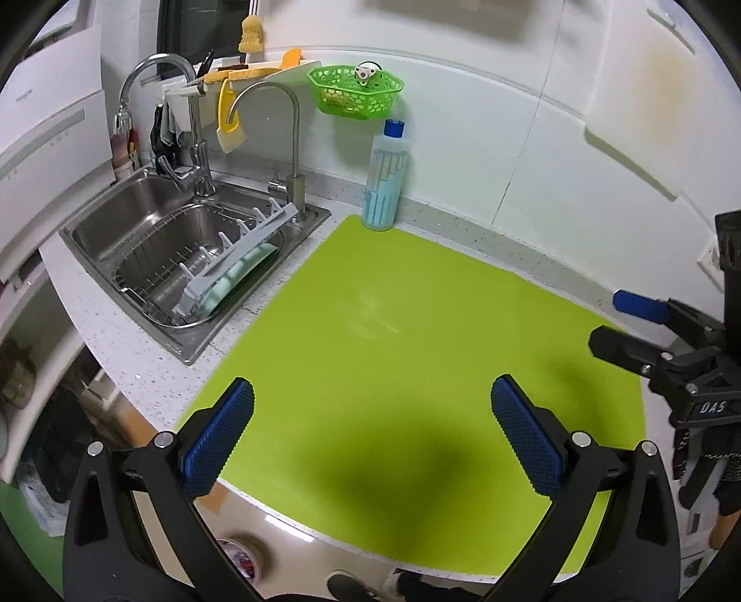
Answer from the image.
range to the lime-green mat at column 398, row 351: 14 in
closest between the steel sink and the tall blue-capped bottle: the tall blue-capped bottle
